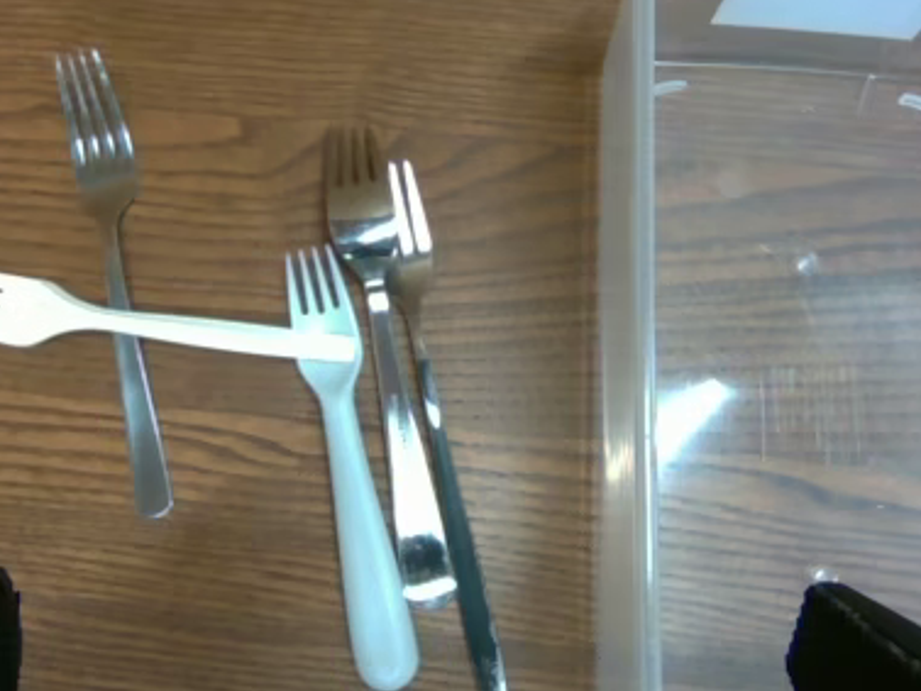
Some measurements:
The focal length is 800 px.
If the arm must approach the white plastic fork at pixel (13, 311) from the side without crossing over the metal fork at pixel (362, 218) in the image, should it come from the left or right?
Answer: left
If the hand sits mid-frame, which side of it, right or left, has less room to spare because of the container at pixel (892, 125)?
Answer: right
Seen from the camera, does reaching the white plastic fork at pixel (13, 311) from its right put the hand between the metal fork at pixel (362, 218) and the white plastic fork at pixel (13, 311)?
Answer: yes
